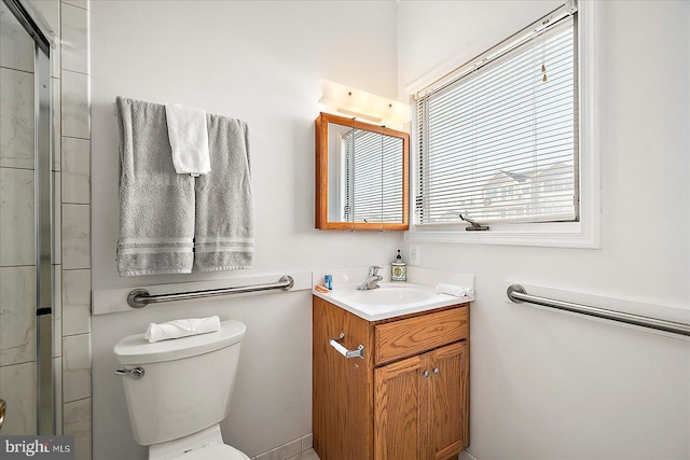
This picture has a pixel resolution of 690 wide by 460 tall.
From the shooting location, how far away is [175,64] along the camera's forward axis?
1226mm

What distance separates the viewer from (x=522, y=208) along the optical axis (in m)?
1.22

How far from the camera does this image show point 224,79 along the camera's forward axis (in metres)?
1.33

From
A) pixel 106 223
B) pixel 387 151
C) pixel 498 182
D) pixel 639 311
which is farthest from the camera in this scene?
pixel 387 151

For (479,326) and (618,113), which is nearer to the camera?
(618,113)

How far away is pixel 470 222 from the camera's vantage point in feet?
4.54

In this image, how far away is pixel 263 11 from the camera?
1423 millimetres

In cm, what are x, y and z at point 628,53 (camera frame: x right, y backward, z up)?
(91, -92, 57)

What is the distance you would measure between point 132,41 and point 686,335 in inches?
82.2

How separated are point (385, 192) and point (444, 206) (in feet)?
1.12

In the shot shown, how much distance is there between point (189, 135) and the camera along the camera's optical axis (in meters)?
1.12

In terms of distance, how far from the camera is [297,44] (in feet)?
4.94

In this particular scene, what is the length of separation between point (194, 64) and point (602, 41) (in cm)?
156

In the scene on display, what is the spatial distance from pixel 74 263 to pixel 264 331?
783 mm

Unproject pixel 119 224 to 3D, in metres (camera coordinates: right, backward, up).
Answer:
(-0.81, -1.03, 0.02)

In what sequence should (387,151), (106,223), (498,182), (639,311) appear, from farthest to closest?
(387,151), (498,182), (106,223), (639,311)

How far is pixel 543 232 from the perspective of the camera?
112 cm

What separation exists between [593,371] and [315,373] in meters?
1.16

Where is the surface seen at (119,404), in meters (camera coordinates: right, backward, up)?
(-0.87, -1.11, -0.68)

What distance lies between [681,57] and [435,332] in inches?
46.5

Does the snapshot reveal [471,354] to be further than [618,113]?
Yes

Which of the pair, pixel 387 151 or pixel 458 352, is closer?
pixel 458 352

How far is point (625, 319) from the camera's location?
2.90 ft
